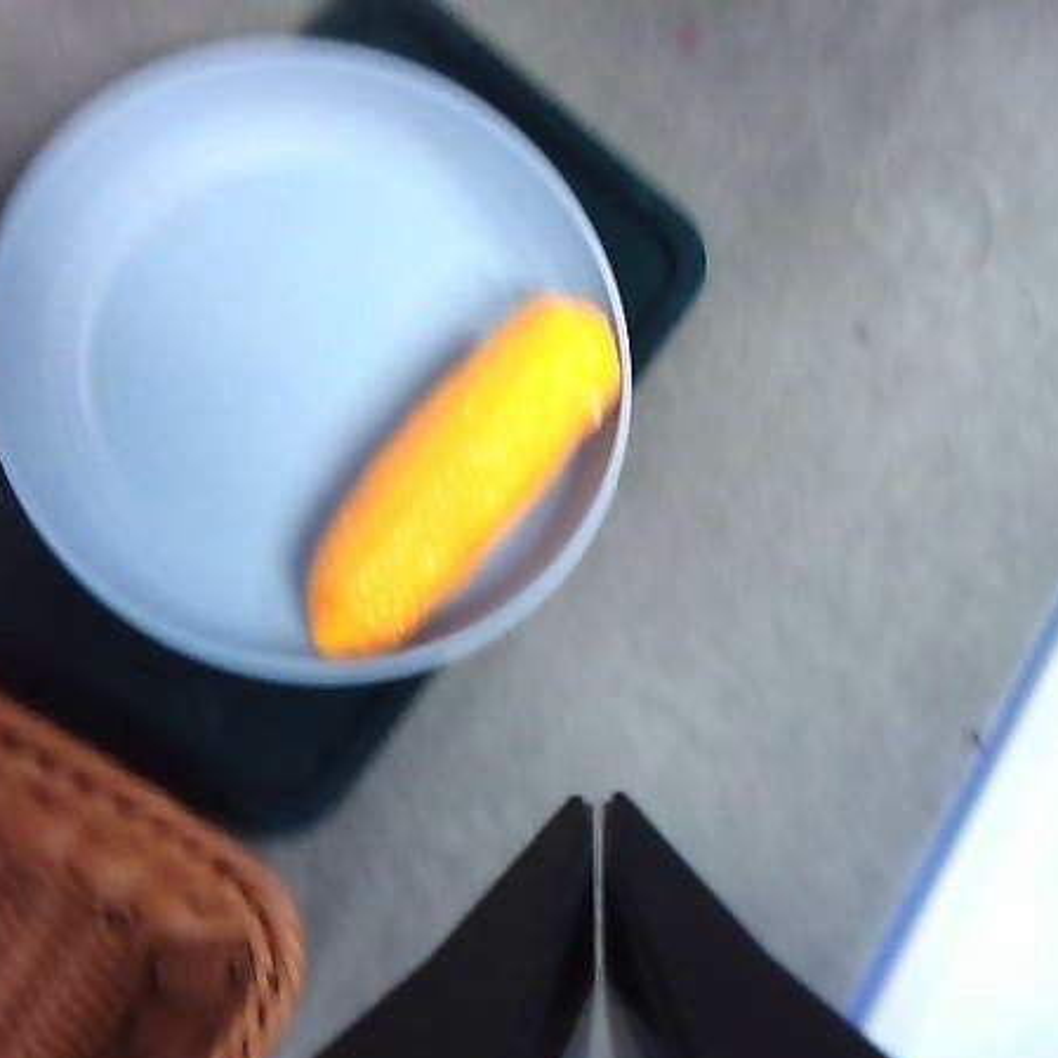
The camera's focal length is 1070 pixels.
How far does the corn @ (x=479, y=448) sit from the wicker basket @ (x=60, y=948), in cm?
About 19.7cm.

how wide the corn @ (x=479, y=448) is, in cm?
About 5.0cm across.

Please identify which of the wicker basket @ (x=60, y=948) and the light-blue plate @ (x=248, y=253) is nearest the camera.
That would be the wicker basket.

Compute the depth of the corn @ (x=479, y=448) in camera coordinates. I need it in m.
0.343m, roughly.

